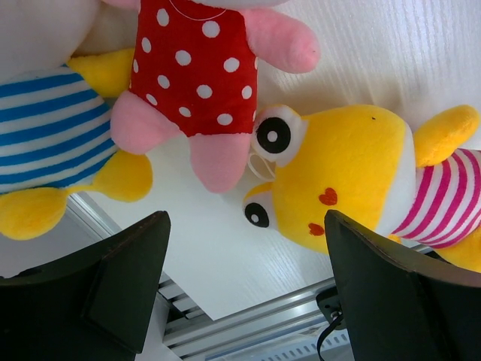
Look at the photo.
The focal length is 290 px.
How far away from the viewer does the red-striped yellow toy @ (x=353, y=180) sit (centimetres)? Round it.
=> roughly 17 cm
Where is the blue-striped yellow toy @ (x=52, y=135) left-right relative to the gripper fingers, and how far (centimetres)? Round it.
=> left 11 cm
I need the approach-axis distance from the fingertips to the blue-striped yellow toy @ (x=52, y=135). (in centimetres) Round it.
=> roughly 4 cm
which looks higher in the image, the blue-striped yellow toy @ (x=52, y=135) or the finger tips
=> the blue-striped yellow toy @ (x=52, y=135)
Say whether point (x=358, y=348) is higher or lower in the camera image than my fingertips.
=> lower
